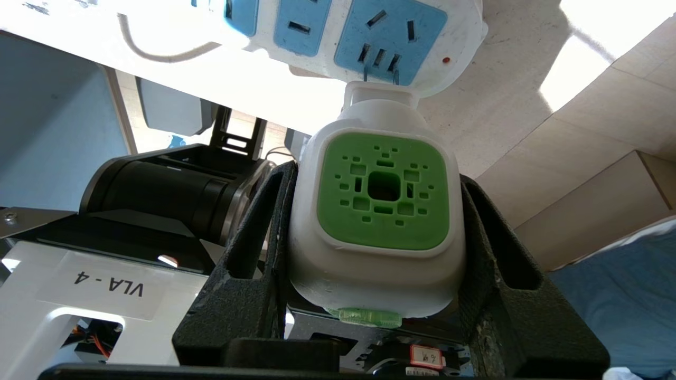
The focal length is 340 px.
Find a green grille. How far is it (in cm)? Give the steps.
Location: (383, 185)
Edges: (320, 183), (447, 199)
Apparent size = √((447 - 320)² + (199 - 183)²) = 128 px
Physical size ≈ 3.8 cm
Distance = focal length × physical size / apparent size = 340 × 3.8 / 128 = 10.1 cm
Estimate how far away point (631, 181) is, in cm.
113.9
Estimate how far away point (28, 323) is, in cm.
29.8
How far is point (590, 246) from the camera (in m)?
1.207
